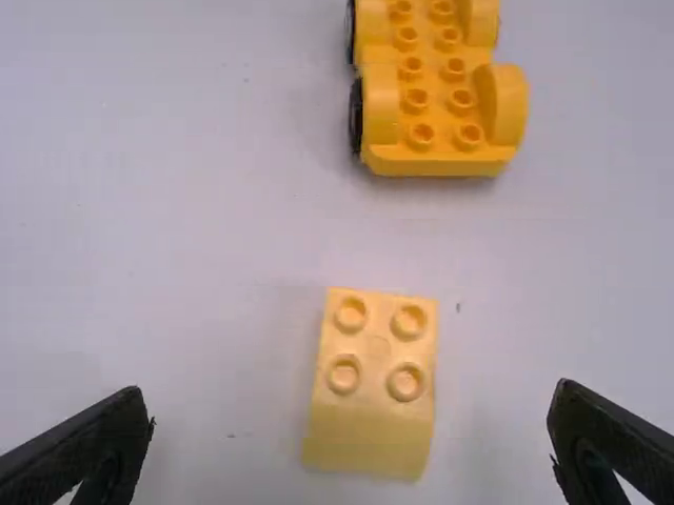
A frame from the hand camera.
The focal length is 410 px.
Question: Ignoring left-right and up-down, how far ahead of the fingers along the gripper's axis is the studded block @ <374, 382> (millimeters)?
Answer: 13 millimeters

